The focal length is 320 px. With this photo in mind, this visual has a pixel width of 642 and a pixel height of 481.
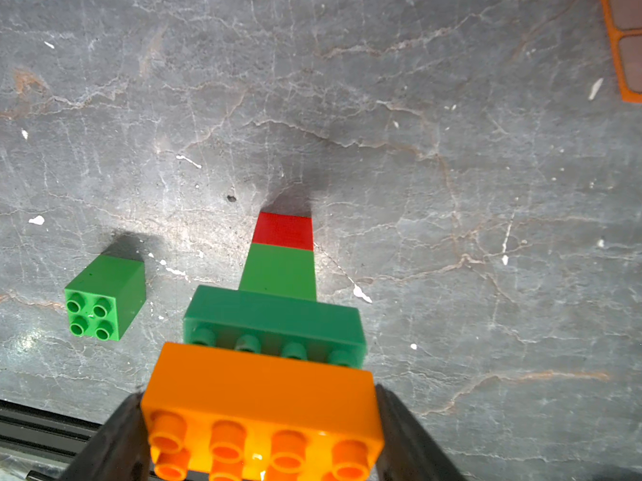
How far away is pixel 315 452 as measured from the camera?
3.47 inches

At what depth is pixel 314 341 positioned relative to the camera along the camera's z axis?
10.8cm

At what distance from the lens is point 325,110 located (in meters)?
0.171

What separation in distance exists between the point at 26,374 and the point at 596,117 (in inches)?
16.75

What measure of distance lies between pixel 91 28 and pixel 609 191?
0.284 meters

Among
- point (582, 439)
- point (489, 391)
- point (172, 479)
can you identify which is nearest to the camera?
point (172, 479)

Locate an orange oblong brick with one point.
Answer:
(260, 401)

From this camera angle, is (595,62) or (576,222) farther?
(576,222)

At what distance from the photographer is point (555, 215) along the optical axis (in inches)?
8.12

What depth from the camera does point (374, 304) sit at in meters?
0.226

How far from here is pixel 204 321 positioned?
0.103 metres

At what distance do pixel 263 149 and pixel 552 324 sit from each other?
0.211m

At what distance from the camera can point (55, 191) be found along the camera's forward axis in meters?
0.176

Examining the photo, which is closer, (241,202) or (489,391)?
(241,202)

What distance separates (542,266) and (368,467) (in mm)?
182

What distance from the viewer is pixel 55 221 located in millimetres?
185

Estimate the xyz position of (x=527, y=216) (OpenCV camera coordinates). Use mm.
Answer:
(112, -14, 205)

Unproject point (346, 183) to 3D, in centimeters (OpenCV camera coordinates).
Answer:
(1.3, -3.1, 18.9)
